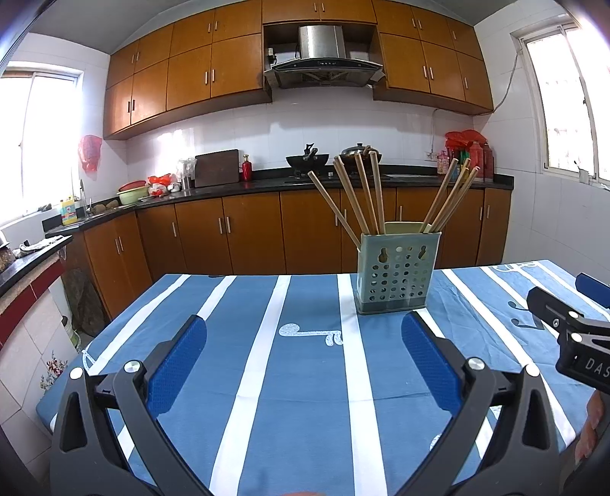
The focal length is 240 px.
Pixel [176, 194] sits 167 centimeters from the camera.
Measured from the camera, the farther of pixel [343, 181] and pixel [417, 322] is pixel [343, 181].
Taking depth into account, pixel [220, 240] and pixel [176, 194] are 60 centimeters apart.
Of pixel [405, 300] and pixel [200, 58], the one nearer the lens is pixel [405, 300].
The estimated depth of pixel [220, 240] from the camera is 155 centimeters.
